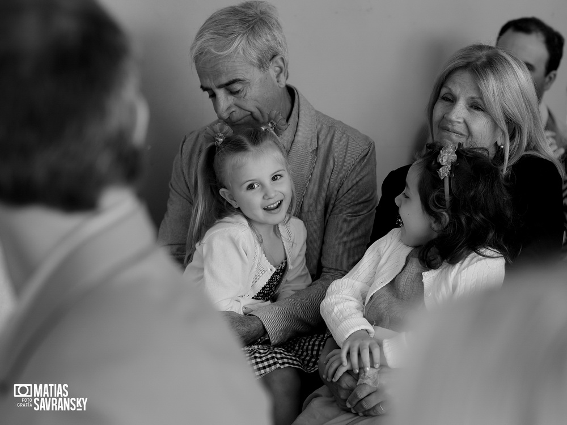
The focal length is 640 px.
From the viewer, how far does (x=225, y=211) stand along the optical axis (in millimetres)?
2326

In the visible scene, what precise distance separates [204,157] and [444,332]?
186cm

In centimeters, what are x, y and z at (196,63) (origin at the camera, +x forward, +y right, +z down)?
(240, -32, -55)

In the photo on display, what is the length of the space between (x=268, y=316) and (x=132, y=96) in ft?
5.10

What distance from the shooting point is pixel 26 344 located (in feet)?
2.06

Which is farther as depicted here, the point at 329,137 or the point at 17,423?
the point at 329,137

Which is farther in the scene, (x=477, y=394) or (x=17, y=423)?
(x=17, y=423)

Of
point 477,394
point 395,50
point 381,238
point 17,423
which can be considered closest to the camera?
point 477,394

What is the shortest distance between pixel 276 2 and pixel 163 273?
8.22 feet

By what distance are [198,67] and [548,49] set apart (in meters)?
2.13

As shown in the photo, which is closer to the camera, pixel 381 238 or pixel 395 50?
pixel 381 238

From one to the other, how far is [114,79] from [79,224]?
152mm

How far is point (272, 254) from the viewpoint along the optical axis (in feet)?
7.61

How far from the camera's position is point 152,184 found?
2996mm

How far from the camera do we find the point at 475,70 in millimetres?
2186

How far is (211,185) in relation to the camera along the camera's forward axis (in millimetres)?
2332

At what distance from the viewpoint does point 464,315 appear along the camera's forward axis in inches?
21.2

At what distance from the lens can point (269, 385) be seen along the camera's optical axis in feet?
6.57

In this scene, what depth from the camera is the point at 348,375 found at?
6.00ft

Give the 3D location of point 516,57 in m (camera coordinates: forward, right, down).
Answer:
(2.23, 0.81, -0.54)

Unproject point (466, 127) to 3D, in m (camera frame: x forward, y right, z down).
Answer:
(2.18, 0.62, -0.29)

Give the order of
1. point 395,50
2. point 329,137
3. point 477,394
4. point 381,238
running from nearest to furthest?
point 477,394 < point 381,238 < point 329,137 < point 395,50

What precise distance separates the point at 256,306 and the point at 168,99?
45.9 inches
